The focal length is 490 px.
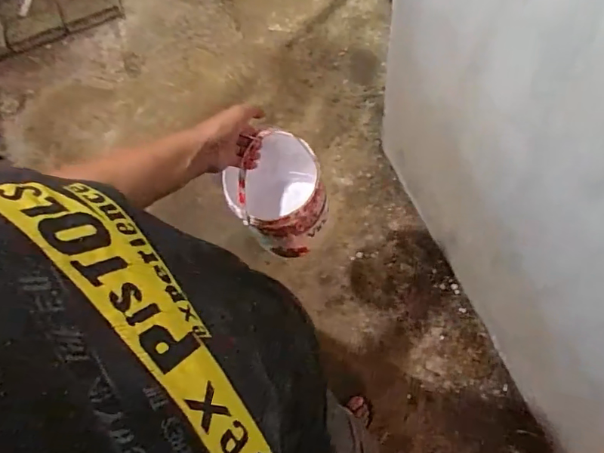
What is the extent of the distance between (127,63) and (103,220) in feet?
6.386

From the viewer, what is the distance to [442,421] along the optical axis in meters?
1.373

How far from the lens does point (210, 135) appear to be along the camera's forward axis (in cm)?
64.6

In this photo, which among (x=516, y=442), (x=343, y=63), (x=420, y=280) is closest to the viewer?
(x=516, y=442)

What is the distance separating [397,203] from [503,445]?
2.520ft

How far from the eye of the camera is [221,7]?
212.3 centimetres

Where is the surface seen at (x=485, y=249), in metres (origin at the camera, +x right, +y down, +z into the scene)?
(0.453, 0.057, 1.167)

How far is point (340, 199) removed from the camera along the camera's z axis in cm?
165.3

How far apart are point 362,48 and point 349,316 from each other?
3.372 ft

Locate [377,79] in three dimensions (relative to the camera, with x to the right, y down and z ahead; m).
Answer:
(0.283, -0.545, 1.783)

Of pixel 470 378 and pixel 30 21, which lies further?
pixel 30 21

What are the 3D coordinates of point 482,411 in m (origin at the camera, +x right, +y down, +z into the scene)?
(0.511, 0.524, 1.340)

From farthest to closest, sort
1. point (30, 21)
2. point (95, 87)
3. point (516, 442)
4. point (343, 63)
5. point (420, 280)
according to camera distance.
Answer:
point (30, 21), point (95, 87), point (343, 63), point (420, 280), point (516, 442)

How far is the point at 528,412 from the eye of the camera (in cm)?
127.4

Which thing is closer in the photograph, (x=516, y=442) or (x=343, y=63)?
(x=516, y=442)

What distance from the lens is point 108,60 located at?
6.837 ft

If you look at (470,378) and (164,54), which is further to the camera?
(164,54)

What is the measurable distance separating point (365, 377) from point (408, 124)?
74.5cm

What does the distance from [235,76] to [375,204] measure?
814 millimetres

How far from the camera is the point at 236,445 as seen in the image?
0.892 feet

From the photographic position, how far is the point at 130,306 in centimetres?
28.6

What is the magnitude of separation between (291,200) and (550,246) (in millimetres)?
530

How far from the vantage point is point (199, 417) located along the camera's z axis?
26.7 cm
